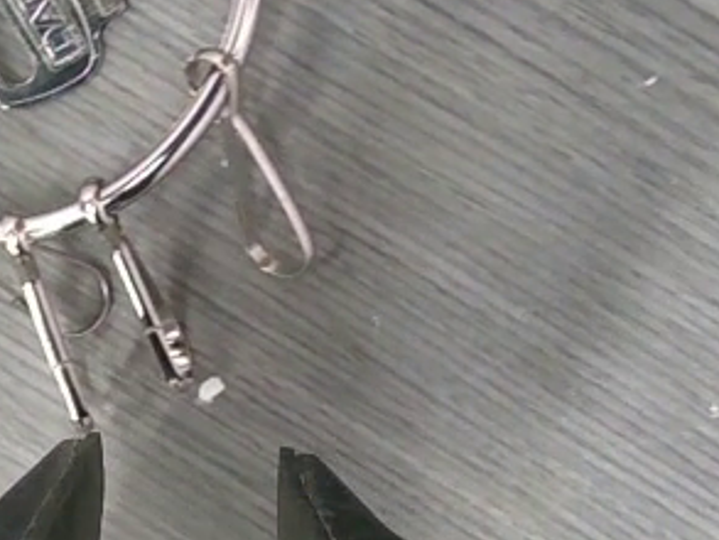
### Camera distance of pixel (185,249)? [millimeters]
158 mm

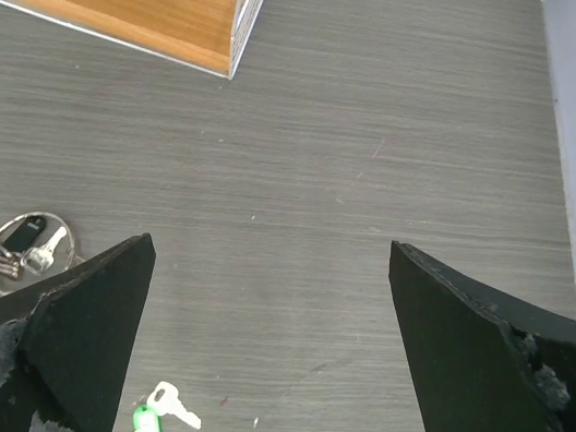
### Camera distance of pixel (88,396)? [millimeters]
102 mm

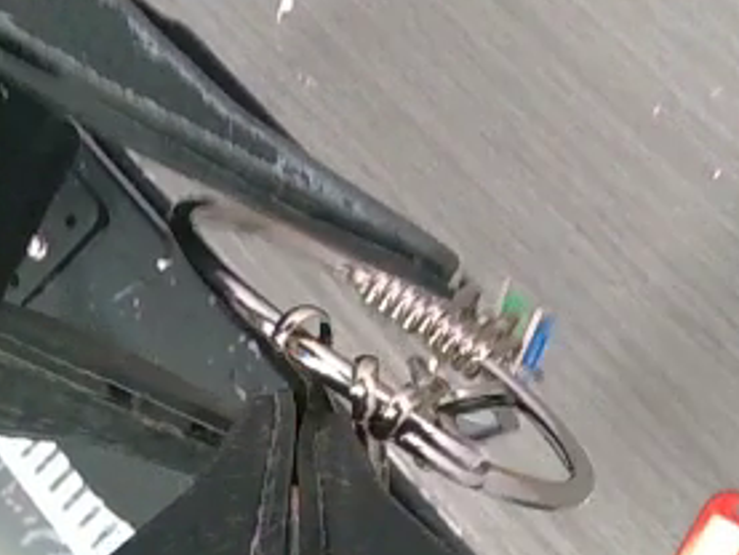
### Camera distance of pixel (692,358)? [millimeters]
409 mm

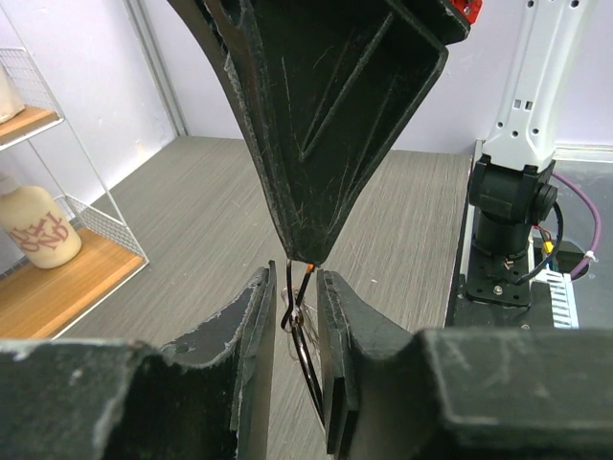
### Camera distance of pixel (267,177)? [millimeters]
113 mm

